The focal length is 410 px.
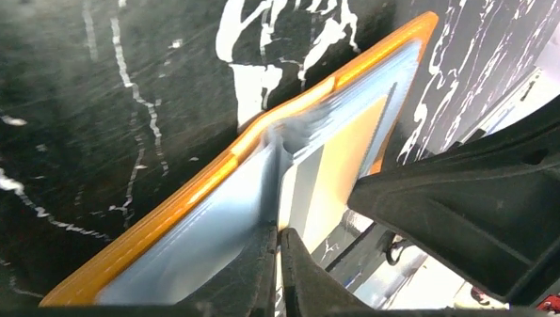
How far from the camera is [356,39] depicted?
0.456ft

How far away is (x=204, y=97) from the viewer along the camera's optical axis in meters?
0.10

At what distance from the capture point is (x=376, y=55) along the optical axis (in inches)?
5.60

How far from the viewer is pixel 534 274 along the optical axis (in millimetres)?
160

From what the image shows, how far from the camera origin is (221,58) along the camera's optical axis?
9.6 cm

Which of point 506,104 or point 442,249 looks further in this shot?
point 506,104

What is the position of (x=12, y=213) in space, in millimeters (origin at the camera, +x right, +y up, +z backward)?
(-50, -10, -75)

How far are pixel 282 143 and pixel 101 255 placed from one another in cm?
6.0

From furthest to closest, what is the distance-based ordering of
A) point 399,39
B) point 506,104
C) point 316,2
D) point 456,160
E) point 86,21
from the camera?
point 506,104, point 456,160, point 399,39, point 316,2, point 86,21

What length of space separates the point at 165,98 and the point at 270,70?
0.112 feet

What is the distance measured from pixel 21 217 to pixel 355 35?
109mm

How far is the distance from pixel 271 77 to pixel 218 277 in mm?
55

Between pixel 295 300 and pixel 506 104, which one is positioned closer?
pixel 295 300

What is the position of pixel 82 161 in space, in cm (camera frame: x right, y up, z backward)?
(-3.9, -0.1, -8.1)

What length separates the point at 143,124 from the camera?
0.09m

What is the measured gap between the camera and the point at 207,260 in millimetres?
125

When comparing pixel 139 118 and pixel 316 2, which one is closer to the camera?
pixel 139 118

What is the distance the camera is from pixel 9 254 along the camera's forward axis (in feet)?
0.26

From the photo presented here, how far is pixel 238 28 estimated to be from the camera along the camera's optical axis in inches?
3.74

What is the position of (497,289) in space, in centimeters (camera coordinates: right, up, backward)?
(9.4, -5.7, -17.1)

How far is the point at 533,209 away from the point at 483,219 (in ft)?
0.06

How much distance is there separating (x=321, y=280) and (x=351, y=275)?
0.31 m

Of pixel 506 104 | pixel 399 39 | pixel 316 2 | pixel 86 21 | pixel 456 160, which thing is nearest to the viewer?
pixel 86 21
